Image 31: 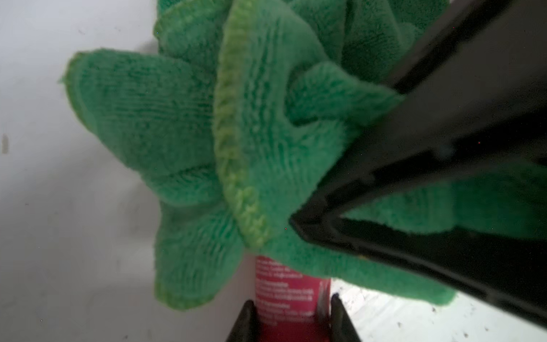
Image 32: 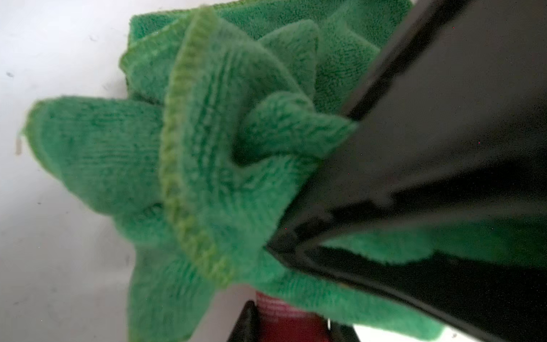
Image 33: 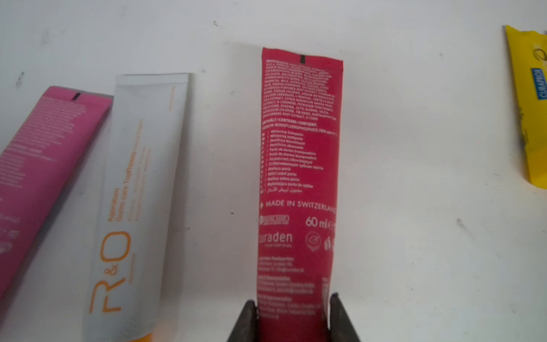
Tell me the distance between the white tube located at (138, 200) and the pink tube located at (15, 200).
roughly 66 millimeters

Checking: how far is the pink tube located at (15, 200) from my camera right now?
roughly 143 millimeters

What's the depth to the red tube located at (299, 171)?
roughly 95 millimeters

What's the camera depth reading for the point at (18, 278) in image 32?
roughly 103 millimeters

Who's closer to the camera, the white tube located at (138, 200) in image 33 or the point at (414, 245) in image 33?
the white tube located at (138, 200) in image 33

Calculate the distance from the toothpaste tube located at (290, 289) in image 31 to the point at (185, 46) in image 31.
roughly 79 millimeters

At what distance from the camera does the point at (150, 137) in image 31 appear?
roughly 63 millimeters

